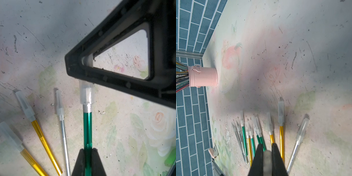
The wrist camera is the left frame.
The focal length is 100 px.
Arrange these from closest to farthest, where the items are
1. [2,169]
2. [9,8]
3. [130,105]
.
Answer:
[2,169] → [9,8] → [130,105]

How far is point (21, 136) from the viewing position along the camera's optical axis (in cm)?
14.6

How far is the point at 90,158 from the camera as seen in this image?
82 millimetres

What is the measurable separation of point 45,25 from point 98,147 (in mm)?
230

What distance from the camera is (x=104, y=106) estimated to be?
0.199 meters

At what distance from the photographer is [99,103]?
7.72 inches

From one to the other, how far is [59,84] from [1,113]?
9.1 centimetres

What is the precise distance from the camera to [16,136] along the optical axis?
140 millimetres

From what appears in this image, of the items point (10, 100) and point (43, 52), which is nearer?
point (10, 100)

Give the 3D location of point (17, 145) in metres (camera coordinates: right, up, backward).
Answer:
(-0.102, -0.078, -0.140)

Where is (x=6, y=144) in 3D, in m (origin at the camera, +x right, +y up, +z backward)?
(-0.116, -0.075, -0.137)

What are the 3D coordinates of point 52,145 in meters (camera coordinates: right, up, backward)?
(-0.058, -0.088, -0.157)

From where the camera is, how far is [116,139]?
0.647 feet

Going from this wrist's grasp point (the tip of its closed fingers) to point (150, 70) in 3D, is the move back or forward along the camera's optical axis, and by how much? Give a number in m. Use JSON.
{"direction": "back", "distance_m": 0.027}

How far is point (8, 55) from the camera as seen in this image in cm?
15.7

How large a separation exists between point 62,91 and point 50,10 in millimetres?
144

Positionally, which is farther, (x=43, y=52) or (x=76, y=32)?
(x=76, y=32)

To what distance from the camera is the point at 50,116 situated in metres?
0.163

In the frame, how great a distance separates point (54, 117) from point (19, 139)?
0.056 m

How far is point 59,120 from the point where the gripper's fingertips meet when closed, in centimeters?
8.6

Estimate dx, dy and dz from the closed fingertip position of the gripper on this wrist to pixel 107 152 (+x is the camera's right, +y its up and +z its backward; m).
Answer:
(0.038, -0.062, -0.094)

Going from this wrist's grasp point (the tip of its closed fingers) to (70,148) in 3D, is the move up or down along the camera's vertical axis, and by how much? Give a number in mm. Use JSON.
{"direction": "down", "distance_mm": 43}

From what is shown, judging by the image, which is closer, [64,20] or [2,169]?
[2,169]

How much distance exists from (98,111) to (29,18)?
196 mm

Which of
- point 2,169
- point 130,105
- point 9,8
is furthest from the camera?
point 130,105

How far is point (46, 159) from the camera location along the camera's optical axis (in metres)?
0.152

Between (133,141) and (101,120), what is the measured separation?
91 millimetres
